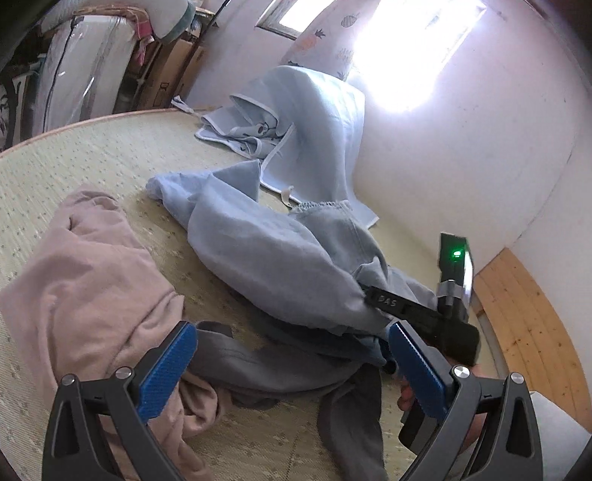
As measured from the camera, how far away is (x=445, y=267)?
21.1cm

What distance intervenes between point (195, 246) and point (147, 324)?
0.139 m

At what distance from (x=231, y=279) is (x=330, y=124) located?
27.95 inches

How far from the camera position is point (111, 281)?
13.5cm

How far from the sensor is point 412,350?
83 millimetres

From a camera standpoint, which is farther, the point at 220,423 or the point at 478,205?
the point at 478,205

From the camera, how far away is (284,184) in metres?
0.704

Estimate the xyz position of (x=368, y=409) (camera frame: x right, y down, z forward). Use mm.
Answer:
(98, 223, 236)

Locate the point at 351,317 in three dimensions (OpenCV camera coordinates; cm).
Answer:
(5.4, 7.4, 21.3)

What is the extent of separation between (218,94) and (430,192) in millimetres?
1328

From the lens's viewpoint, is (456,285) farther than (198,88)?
No

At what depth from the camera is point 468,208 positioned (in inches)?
43.96

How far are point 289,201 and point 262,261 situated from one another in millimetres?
426

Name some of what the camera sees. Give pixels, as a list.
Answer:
- mat (89,154)

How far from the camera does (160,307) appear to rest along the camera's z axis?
0.157 meters

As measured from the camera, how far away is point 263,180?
2.115 ft

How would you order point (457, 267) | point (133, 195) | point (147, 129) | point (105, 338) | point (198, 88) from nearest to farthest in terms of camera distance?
point (105, 338) < point (457, 267) < point (133, 195) < point (147, 129) < point (198, 88)

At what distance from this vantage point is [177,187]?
1.187 ft
